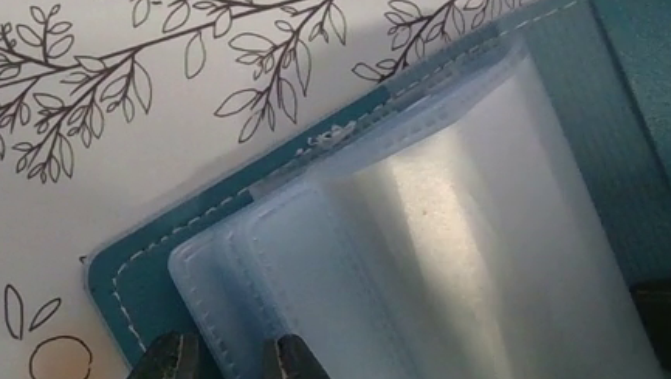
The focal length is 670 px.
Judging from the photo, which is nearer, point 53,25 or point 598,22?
point 53,25

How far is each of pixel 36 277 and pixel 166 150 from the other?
2.7cm

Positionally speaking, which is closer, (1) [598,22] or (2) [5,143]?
(2) [5,143]

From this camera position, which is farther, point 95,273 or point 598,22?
point 598,22

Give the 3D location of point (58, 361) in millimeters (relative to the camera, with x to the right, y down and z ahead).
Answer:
(-40, 25, 93)

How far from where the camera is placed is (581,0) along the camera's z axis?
123 mm

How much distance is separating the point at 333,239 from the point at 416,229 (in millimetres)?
12

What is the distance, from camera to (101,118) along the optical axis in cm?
9.5

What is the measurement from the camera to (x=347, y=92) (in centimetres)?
11.5

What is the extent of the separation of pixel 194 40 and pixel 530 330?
0.225ft

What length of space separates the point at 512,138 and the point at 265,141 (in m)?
0.039

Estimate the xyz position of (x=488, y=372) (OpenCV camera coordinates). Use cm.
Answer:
(2.2, 2.7, 10.7)

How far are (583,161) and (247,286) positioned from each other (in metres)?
0.069

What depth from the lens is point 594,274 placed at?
0.411ft

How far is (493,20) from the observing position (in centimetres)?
12.9

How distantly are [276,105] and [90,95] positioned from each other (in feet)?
0.099

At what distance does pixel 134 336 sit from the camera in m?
0.096

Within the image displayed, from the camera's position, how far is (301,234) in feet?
0.320

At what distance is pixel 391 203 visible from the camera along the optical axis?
98 millimetres

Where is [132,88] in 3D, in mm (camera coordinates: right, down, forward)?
(-31, -15, 97)

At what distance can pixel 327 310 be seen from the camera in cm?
10.0
